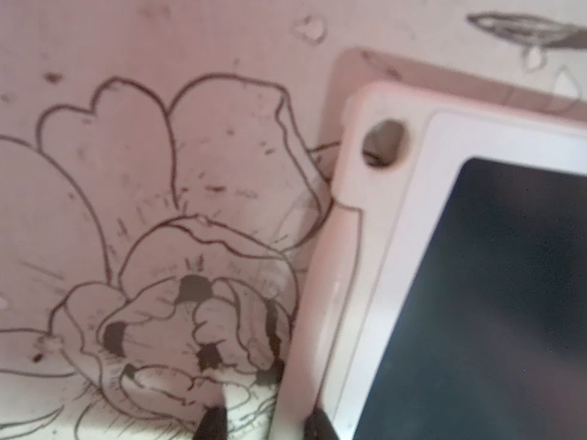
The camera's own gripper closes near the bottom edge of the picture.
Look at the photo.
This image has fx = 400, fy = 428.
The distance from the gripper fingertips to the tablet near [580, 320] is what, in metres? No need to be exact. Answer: ~0.08 m
